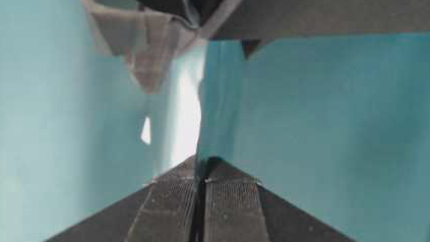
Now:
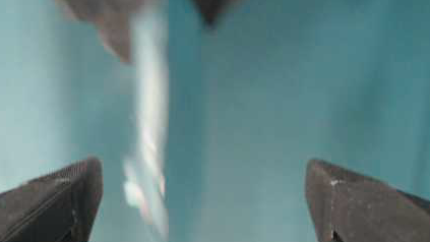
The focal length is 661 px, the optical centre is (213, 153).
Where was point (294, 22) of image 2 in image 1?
[324, 61]
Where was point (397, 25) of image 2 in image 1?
[428, 75]
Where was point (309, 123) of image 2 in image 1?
[326, 162]
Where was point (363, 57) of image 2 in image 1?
[389, 103]
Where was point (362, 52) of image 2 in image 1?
[389, 97]
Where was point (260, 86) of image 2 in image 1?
[281, 121]
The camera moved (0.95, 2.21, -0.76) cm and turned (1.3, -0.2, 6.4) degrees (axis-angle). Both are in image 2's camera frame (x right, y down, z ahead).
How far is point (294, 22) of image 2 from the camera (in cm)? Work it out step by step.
In image 1: (324, 61)
Lens distortion: small
Corrected for the turn = (324, 61) rotated by (-1.3, 0.2, -6.4) degrees = (316, 64)
Disparity in y = 64 - 22 = 42 px
Pixels from centre = 64 - 153 = -89 px
Depth = (focal length · move down - pixels from centre · move ahead) / disparity = (661 · 2.21 - (-89) · (-0.76)) / 42 = (1460.81 - 67.64) / 42 = 1393.17 / 42 = 33.2 cm
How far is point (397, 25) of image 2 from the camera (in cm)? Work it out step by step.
In image 1: (428, 75)
Lens distortion: small
Corrected for the turn = (428, 75) rotated by (-1.3, 0.2, -6.4) degrees = (421, 67)
Disparity in y = 67 - 25 = 42 px
Pixels from centre = 67 - 153 = -86 px
Depth = (focal length · move down - pixels from centre · move ahead) / disparity = (661 · 2.21 - (-86) · (-0.76)) / 42 = (1460.81 - 65.36) / 42 = 1395.45 / 42 = 33.2 cm
